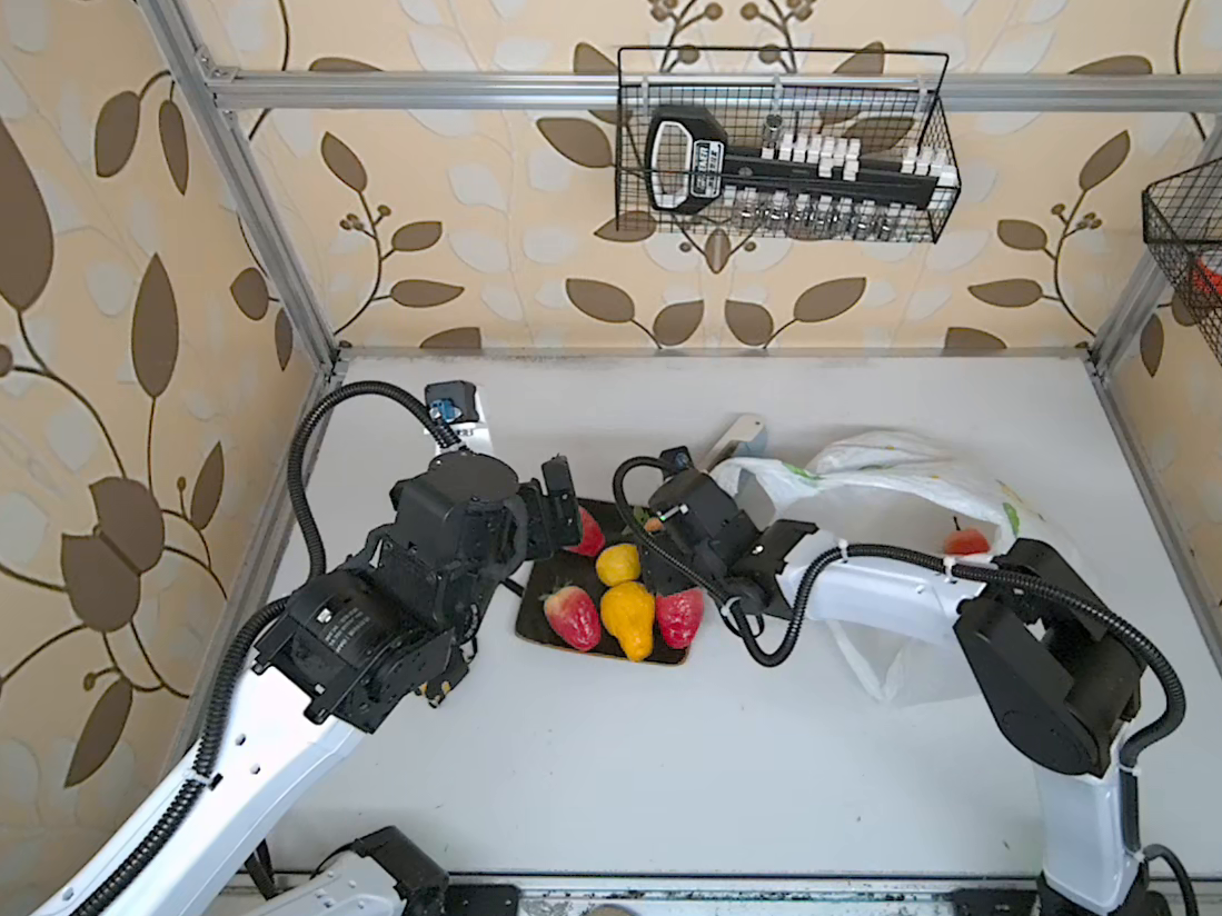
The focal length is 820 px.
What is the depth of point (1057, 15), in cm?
88.2
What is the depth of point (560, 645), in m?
0.914
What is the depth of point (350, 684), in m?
0.441
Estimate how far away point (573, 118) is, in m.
0.983
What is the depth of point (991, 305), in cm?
119.7
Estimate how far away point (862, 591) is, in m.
0.605
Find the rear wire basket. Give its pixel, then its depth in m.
(693, 158), 0.850 m
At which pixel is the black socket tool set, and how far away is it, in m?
(825, 182), 0.836 m
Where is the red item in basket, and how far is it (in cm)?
(1219, 272), 89.9 cm
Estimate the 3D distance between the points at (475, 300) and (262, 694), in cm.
82.1
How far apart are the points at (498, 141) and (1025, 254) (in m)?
0.722
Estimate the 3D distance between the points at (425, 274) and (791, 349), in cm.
55.1
